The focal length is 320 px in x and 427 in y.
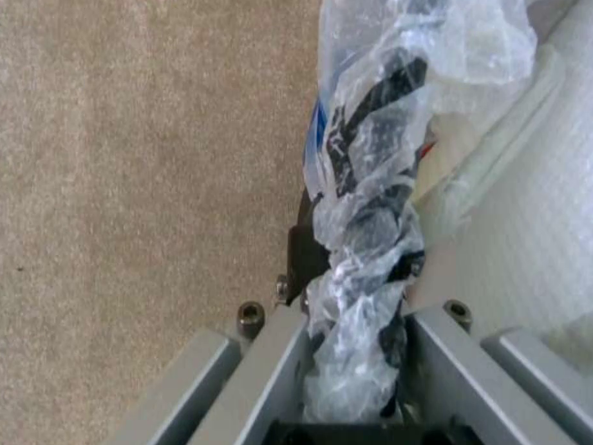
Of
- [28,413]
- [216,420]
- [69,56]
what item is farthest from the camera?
[69,56]

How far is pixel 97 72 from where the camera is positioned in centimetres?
39.0

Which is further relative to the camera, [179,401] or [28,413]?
[28,413]

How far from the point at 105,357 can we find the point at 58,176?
0.171 metres

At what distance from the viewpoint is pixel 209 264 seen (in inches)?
15.25

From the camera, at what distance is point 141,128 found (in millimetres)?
390

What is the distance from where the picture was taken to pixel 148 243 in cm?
38.0

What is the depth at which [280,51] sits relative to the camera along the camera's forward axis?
1.383 feet

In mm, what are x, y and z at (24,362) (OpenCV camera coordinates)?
(-307, 119, 354)

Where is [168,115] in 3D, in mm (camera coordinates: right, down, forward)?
(-161, -101, 396)

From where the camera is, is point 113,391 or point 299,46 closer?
point 113,391

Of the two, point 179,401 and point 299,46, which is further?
point 299,46

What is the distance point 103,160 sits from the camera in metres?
0.382

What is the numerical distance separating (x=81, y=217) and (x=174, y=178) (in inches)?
4.40

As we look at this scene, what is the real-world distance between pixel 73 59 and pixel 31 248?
0.179m

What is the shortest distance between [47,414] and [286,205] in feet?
1.067

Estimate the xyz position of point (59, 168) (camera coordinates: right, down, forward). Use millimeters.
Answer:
(-283, -49, 375)

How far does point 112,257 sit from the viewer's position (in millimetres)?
374

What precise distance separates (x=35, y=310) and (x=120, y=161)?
6.22 inches

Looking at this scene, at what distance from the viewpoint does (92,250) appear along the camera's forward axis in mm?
372

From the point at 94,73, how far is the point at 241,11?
0.194 metres

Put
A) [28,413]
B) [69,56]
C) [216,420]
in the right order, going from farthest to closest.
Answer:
[69,56] → [28,413] → [216,420]

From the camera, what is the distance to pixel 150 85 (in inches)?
15.59
